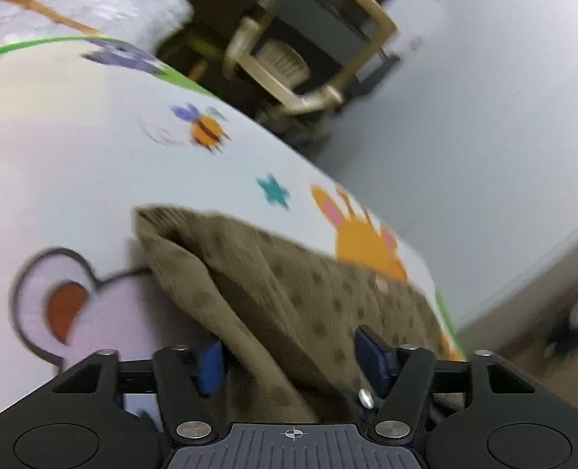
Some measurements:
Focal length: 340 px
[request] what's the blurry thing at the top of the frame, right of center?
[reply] It looks like a wooden chair.
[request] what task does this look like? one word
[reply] Folding
[request] Taking 20 centimetres as the threshold, is point (272, 331) beyond it from the camera?
[reply] no
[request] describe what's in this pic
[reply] A black gripper is at a brown dotted cloth lying on a white surface printed with colorful cartoon shapes, with a blurry room behind.
[request] Which has more distance from the camera: the cartoon play mat at (66, 156) or the point at (79, 2)?
[reply] point at (79, 2)
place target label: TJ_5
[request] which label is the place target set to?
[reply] The place target is labeled TJ_5.
